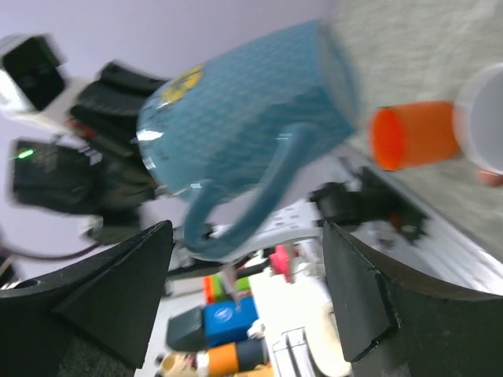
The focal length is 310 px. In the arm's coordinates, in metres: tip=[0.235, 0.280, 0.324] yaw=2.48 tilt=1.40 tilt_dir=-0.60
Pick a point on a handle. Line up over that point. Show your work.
Handle: at (295, 141)
Where the gripper would land: (246, 225)
Error right in the image: about -0.018 m, after correcting for the viewing angle (in raw pixels, the point is right of the landing spot)
Error up in the image: about 0.034 m
Image right, in the arm's axes = (cos(yaw), sin(yaw)) = (cos(2.48), sin(2.48)) = (-0.789, 0.614)
Image up, in the arm's axes = (-sin(yaw), cos(yaw)) = (-0.614, -0.789)
Move = error right * image right + error up * image up = -0.018 * (-0.789, 0.614) + 0.034 * (-0.614, -0.789) = (-0.007, -0.038) m
Goal = tip + move = (0.235, 0.280) + (-0.007, -0.038) = (0.228, 0.242) m
Length of the move = sqrt((-0.007)^2 + (-0.038)^2) = 0.039 m
Lined up to begin with (within 0.02 m)? 0.039 >= 0.02, so no
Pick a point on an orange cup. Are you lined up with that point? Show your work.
Orange cup: at (411, 133)
Where the gripper would land: (246, 225)
Error right in the image: about -0.163 m, after correcting for the viewing angle (in raw pixels, the point is right of the landing spot)
Error up in the image: about -0.132 m, after correcting for the viewing angle (in raw pixels, the point is above the landing spot)
Image right, in the arm's axes = (cos(yaw), sin(yaw)) = (cos(2.48), sin(2.48)) = (-0.789, 0.614)
Image up, in the arm's axes = (-sin(yaw), cos(yaw)) = (-0.614, -0.789)
Move = error right * image right + error up * image up = -0.163 * (-0.789, 0.614) + (-0.132) * (-0.614, -0.789) = (0.210, 0.004) m
Goal = tip + move = (0.235, 0.280) + (0.210, 0.004) = (0.445, 0.284) m
Length of the move = sqrt(0.210^2 + 0.004^2) = 0.210 m
Lined up (within 0.02 m)? 0.210 >= 0.02, so no
